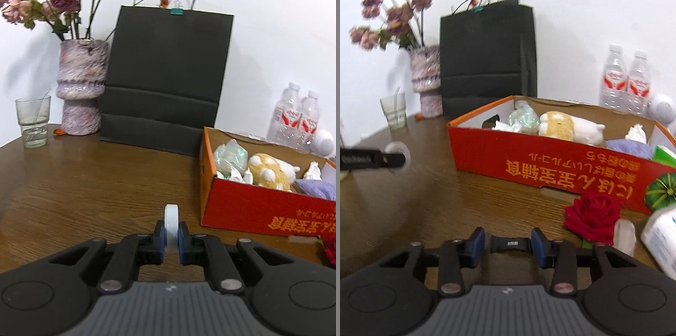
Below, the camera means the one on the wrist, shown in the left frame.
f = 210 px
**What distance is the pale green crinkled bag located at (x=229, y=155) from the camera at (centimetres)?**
About 33 cm.

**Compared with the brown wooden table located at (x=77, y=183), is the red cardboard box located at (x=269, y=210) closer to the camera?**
Yes.

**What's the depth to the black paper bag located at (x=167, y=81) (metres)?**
About 0.40 m.

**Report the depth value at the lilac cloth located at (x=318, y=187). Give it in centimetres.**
About 31 cm.

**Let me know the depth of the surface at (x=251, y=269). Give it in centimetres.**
About 7 cm.

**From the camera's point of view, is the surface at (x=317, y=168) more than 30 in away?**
No.

